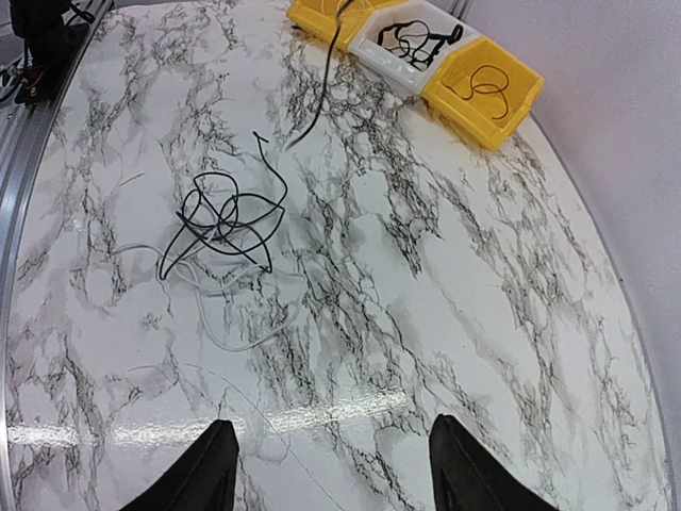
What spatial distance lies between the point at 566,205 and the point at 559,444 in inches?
12.43

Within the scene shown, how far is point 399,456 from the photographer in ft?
0.849

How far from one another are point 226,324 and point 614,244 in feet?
1.721

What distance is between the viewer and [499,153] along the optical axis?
1.482 feet

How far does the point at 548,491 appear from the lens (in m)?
0.258

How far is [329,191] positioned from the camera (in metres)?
0.362

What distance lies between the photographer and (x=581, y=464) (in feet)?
0.901

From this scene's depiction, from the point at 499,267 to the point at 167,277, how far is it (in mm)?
325

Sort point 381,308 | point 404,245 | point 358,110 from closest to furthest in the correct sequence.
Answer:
1. point 381,308
2. point 404,245
3. point 358,110

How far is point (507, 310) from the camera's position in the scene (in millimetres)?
340

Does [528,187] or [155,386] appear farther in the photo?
[528,187]

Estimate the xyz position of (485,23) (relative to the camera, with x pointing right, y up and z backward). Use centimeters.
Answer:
(32.3, 48.0, -62.1)

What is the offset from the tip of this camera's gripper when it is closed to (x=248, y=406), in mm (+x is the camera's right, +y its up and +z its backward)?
(-64, -64, -163)

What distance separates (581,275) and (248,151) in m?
0.421

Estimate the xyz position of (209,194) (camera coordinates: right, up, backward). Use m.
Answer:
(-0.117, 0.056, -0.334)

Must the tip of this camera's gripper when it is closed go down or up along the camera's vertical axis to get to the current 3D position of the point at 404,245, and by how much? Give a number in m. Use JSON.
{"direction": "up", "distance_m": 0.059}

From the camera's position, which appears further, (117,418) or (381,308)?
(381,308)

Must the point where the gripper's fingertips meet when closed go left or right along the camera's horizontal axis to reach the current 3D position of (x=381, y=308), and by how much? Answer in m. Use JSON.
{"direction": "right", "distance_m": 0.042}

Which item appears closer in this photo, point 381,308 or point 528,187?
point 381,308

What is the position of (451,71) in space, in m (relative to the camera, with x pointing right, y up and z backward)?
(0.163, 0.245, -0.439)

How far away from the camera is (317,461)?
0.809ft

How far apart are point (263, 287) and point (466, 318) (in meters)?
0.189

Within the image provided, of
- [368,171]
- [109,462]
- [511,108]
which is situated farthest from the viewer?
[511,108]

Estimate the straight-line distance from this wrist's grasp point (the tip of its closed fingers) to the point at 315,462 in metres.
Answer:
0.186

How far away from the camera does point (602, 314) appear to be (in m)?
0.366

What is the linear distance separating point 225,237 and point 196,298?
0.061m

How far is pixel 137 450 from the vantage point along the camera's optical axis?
221 mm
